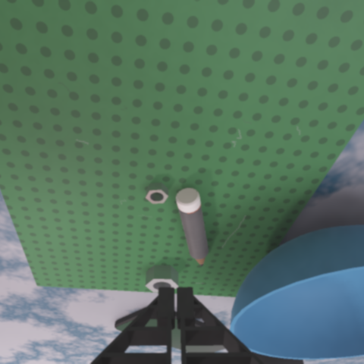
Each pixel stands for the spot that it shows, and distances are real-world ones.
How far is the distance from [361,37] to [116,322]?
361 mm

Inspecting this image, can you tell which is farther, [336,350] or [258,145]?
[336,350]

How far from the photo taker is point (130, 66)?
147 millimetres

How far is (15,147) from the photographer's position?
0.590 ft

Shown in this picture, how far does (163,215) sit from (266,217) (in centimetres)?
7.6

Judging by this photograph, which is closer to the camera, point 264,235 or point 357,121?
point 357,121

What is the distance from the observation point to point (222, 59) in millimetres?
146

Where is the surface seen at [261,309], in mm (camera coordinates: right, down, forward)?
(72, 116, 290)

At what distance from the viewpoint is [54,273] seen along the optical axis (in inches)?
11.27

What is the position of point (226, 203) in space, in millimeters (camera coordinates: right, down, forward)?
(31, 15, 220)

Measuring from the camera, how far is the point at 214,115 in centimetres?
16.8

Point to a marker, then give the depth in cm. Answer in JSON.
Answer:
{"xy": [193, 223], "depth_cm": 21.1}

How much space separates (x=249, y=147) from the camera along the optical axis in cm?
18.4

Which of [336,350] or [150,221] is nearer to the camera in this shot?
[150,221]

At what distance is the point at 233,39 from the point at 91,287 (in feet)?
0.861

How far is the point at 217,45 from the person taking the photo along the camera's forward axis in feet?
0.464

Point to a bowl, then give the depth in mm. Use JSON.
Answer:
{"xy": [331, 301], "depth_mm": 303}

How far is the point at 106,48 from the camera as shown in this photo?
0.461ft

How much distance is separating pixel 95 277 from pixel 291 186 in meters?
0.194

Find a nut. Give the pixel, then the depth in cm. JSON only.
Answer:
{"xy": [155, 195], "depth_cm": 20.9}
